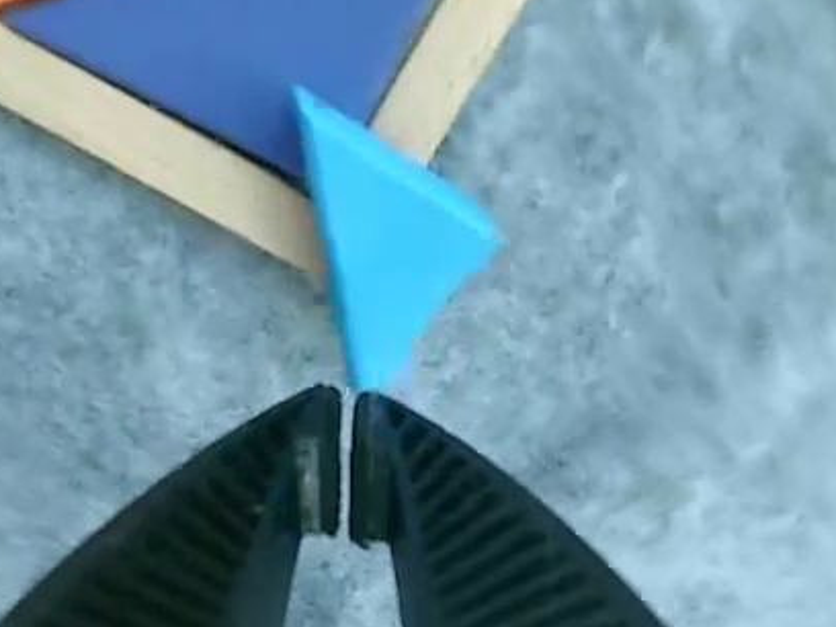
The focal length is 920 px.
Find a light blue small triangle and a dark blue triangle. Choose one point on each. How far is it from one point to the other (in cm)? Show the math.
Light blue small triangle: at (404, 238), depth ≈ 12.2 cm
Dark blue triangle: at (312, 3), depth ≈ 12.0 cm
Gap across the image ≈ 3.3 cm
Depth gap = 12.2 - 12.0 = 0.2 cm
Total distance = √(gap across the image² + depth gap²) = √(3.3² + 0.2²) = 3.3 cm
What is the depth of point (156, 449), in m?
0.149
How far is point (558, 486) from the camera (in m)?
0.152
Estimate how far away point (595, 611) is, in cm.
8.7
